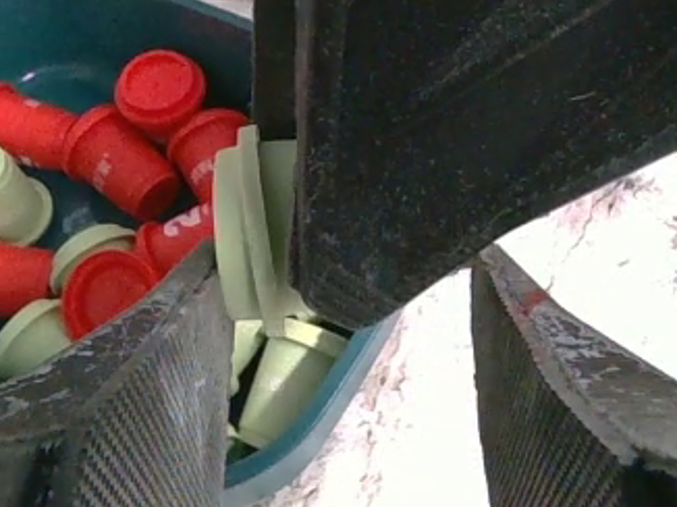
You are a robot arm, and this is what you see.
Q1. what depth is the point at column 316, row 267 at
Measure in centimetres. Roughly is fine. Tell me briefly.
A1. From the lens, the point at column 316, row 267 is about 11 cm away.

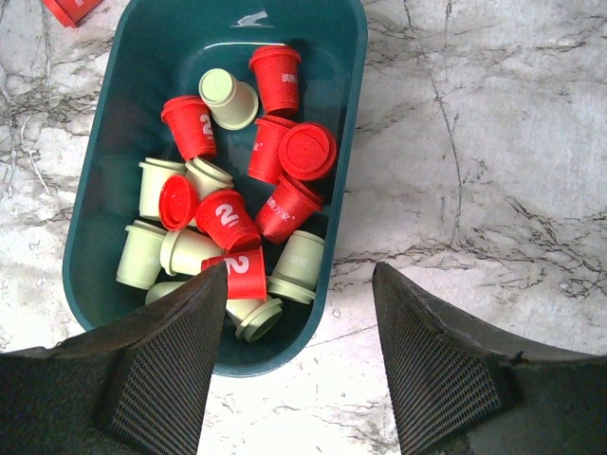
Q2. what depth is the point at column 251, row 186 at
Measure in centimetres. Roughly is fine. Tell me briefly.
A2. From the lens, the point at column 251, row 186 is about 28 cm away.

